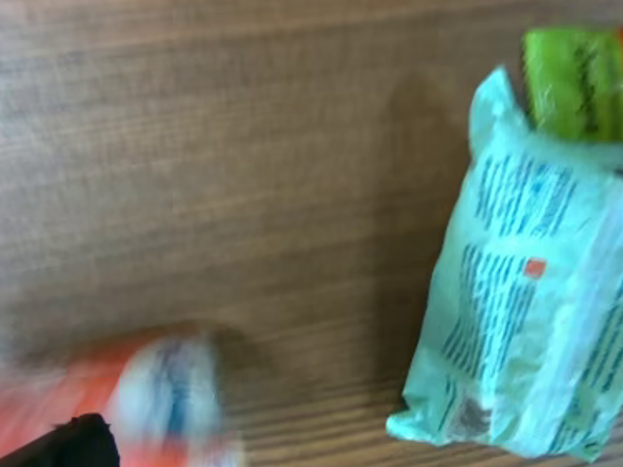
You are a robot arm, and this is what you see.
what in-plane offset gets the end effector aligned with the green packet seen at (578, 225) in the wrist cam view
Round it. 2 inches to the right and 1 inch up
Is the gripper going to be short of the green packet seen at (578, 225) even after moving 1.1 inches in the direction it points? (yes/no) Yes
